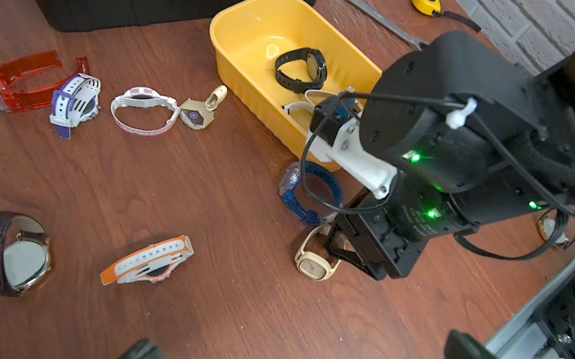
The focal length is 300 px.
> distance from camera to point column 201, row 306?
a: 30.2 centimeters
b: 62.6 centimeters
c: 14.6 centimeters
a
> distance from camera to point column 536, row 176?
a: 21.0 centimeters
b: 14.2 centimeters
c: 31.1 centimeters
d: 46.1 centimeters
b
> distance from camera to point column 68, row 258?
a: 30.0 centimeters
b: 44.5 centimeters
a
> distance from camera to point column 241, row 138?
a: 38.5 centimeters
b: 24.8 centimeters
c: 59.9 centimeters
a
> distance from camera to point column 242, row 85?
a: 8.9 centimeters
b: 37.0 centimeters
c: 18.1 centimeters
b
